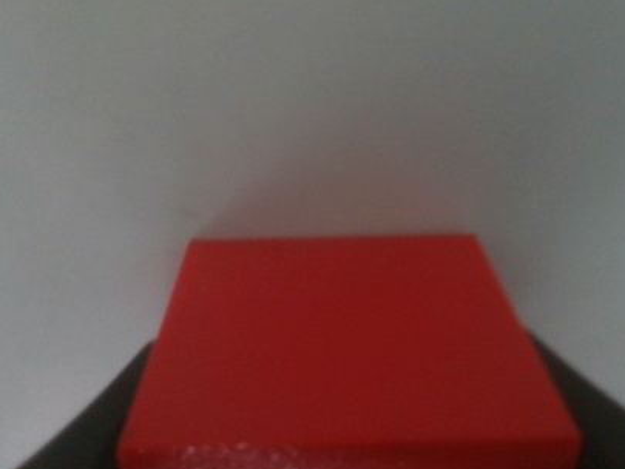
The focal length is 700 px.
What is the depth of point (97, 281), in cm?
10.9
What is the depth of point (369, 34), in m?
0.097
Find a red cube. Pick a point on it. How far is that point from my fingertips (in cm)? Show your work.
Where the fingertips would meet: pixel (350, 385), depth ≈ 11.9 cm
Red cube: pixel (346, 377), depth ≈ 8.3 cm
Forward = object depth - fingertip depth = 8.3 - 11.9 = -3.6 cm
Right of the fingertips ≈ -0.2 cm
Down from the fingertips ≈ -1.0 cm
Straight-line distance = √(forward² + right² + down²) = √((-3.6)² + (-0.2)² + (-1.0)²) = 3.7 cm
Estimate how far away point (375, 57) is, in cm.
9.8
